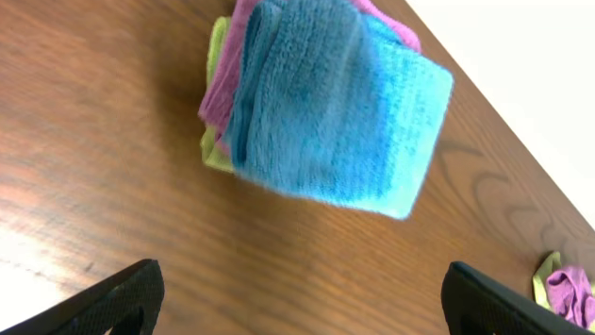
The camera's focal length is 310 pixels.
1. Work out which of point (507, 233) and point (379, 60) is closer to the camera.
Point (379, 60)
2. Give me the range from the camera to point (559, 27). Measure in centimetres. A rough figure will do.
Approximately 31 cm
3. Say the depth of point (586, 119). Measure in centimetres. A rough figure will do.
Approximately 40 cm
4. Which has more distance from the camera: point (561, 153) or point (389, 204)?
Point (561, 153)
5. So how far is point (586, 119) from point (379, 60), in centimetres? A rough figure will do.
Approximately 39 cm
6. Point (94, 41) — depth, in centimetres? A rough figure will do.
Approximately 19 cm
7. Roughly how far is point (94, 41) from point (389, 204) in the actual scene, in centimetres? A rough figure will do.
Approximately 21 cm
